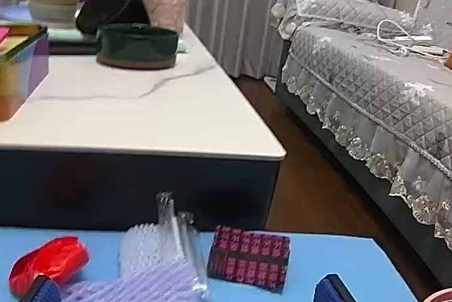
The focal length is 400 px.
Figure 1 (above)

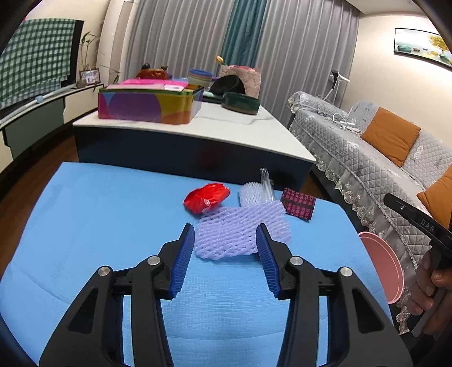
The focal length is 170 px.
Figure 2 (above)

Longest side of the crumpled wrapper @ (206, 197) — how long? roughly 8 cm
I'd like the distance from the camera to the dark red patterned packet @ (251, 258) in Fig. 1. roughly 37 cm
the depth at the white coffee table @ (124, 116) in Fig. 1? roughly 44 cm
